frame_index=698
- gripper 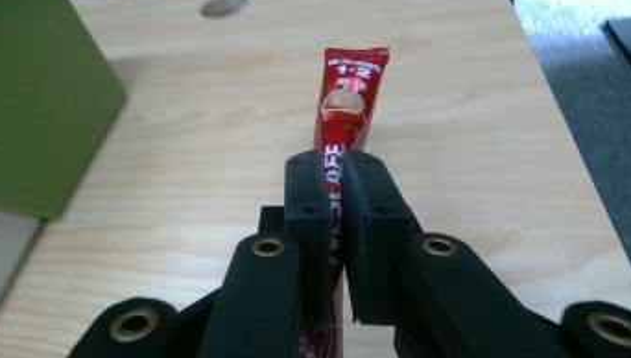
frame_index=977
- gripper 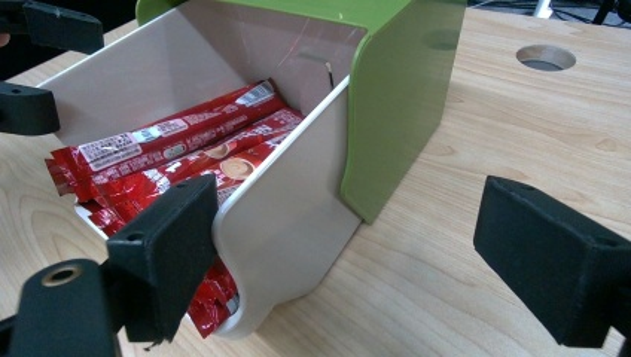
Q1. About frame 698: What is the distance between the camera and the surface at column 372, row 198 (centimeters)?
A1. Around 8.2 centimetres.

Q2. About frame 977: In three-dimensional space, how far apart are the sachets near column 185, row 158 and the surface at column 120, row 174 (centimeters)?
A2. That's roughly 3.3 centimetres.

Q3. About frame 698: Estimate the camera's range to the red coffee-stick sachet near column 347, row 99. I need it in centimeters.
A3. 13.2 centimetres or so.

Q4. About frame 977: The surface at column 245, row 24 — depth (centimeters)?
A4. 21.5 centimetres from the camera.

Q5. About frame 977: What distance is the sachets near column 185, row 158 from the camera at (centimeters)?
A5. Maybe 18.6 centimetres.

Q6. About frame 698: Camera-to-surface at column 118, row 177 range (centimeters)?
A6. Close to 25.4 centimetres.

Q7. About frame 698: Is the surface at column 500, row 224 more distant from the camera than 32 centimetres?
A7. no

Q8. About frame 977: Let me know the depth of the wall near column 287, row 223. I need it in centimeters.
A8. The wall near column 287, row 223 sits about 11.2 centimetres away.

